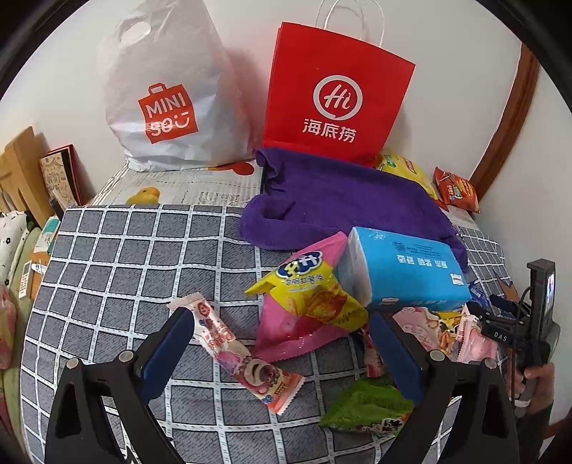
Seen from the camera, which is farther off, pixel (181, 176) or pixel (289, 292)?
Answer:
Pixel (181, 176)
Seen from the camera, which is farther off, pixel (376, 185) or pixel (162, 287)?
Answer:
Pixel (376, 185)
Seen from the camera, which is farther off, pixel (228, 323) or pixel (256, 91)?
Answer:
Pixel (256, 91)
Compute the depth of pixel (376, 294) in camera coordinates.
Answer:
169 millimeters
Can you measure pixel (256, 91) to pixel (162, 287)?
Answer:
397 millimeters
